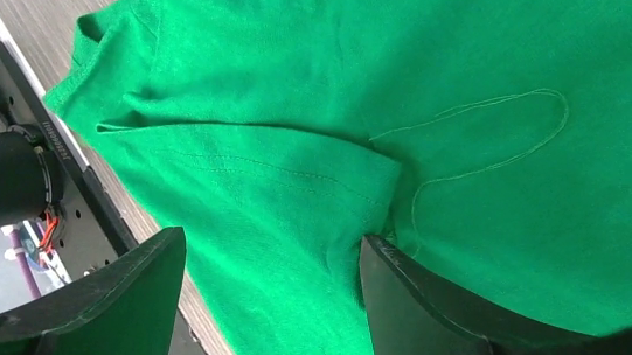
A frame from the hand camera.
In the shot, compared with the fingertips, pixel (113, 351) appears lower.
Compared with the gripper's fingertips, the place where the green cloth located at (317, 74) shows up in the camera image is higher.
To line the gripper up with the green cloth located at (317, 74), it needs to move 16 mm right.
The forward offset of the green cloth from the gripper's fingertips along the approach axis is 50 mm.
